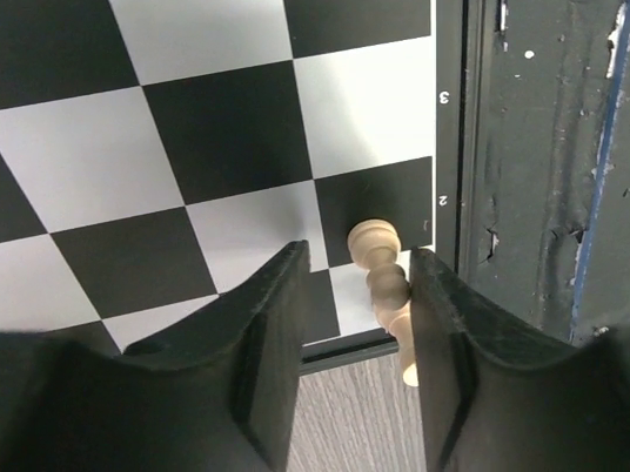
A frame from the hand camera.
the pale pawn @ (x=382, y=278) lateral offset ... Right: 0.3 in
